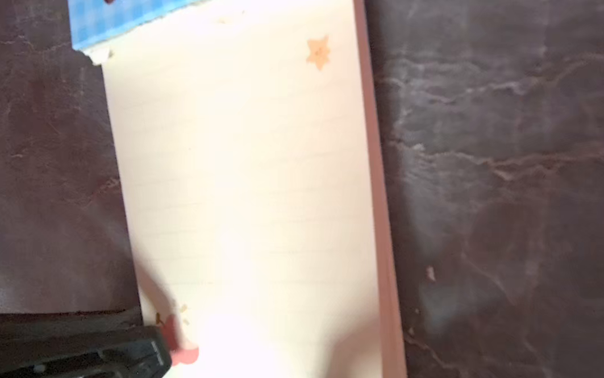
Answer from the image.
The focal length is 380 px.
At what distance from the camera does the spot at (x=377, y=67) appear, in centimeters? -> Roughly 11 cm.
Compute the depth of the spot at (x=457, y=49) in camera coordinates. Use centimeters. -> I'd say 10 cm.
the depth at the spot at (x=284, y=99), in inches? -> It's roughly 4 in from the lens.
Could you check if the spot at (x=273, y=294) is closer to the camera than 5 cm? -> Nope.
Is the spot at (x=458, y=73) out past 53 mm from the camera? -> Yep.
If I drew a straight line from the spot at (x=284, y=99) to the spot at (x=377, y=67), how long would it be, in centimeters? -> Estimated: 3 cm.
